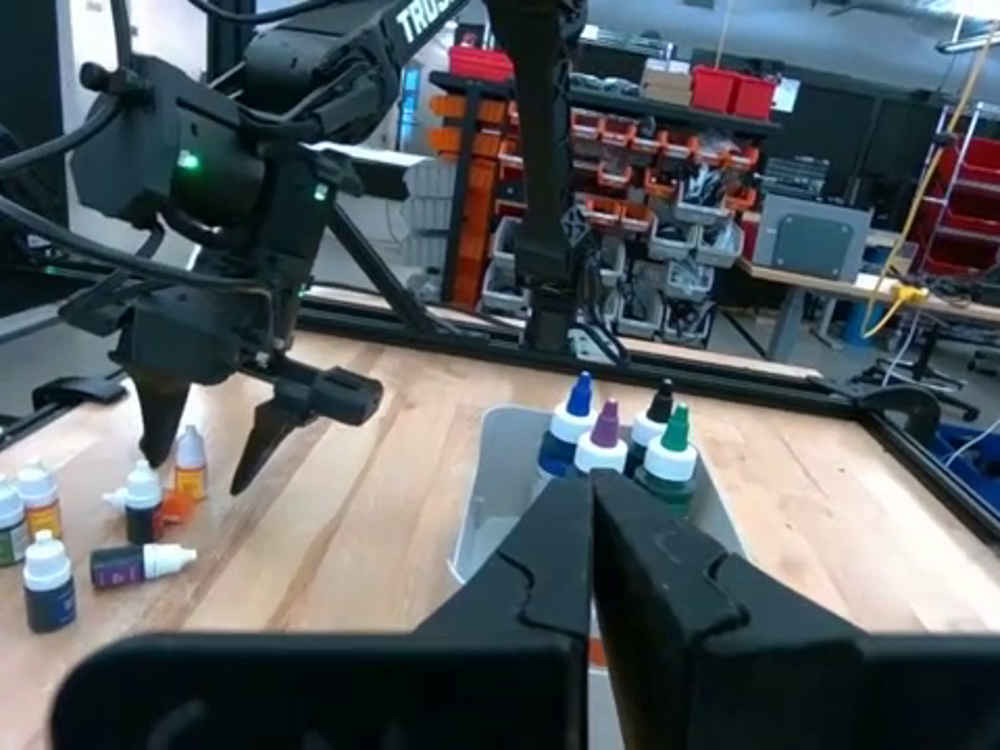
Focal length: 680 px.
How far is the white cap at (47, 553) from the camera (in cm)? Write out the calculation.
Physical size: about 2.6 cm
Opposite edges: (47, 530), (47, 588)
Size in the image = 588 - 530 = 58 px
Depth = focal length * physical size / size in the image = 680 * 2.6 / 58 = 30.5 cm
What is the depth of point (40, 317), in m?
2.744
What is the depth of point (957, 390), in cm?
342.2
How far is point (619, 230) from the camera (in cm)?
220.5
